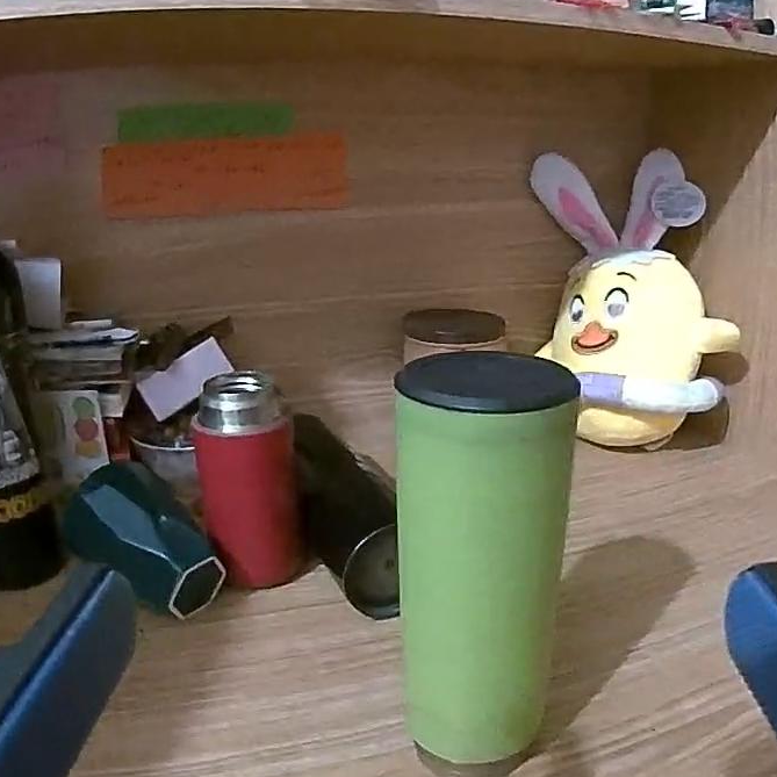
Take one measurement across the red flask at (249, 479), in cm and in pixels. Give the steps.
Physical size ~ 5.7 cm
Edge pixels: (199, 485), (294, 474)
Apparent size = sqrt((294 - 199)**2 + (485 - 474)**2) = 96 px
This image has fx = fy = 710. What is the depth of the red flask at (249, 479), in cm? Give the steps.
Depth = focal length * physical size / apparent size = 710 * 5.7 / 96 = 42.2 cm
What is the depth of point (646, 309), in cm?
59.1
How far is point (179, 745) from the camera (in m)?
0.29
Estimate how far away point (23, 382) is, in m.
0.38
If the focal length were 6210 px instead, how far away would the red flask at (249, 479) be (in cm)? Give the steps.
Depth = focal length * physical size / apparent size = 6210 * 5.7 / 96 = 368.7 cm
